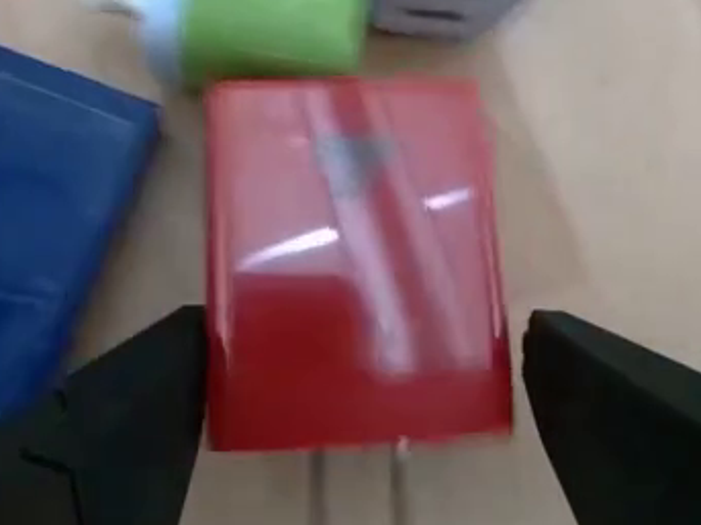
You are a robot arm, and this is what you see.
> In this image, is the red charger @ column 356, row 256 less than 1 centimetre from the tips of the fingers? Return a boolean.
false
